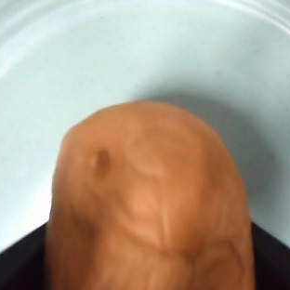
Is it the orange-brown potato seen at (147, 228) or point (274, 16) that's farther from the camera? Reply in plain English.
=> Ranking the orange-brown potato seen at (147, 228) and point (274, 16) by depth, the farther comes out as point (274, 16).
the depth at point (10, 180)? Reply in plain English.
=> The camera sees point (10, 180) at a depth of 14.1 centimeters.
I'm checking: point (122, 59) further than 30 centimeters from the camera? Reply YES or NO.
=> NO
Report the depth value at point (55, 64). Reply in plain English.
=> From where the picture was taken, point (55, 64) is about 13.7 centimeters away.
How far does the camera sit from point (113, 194)? Reply in plain English.
=> The depth at point (113, 194) is 8.5 centimeters.
Is point (122, 91) out past 20 centimeters from the camera? Reply YES or NO.
=> NO
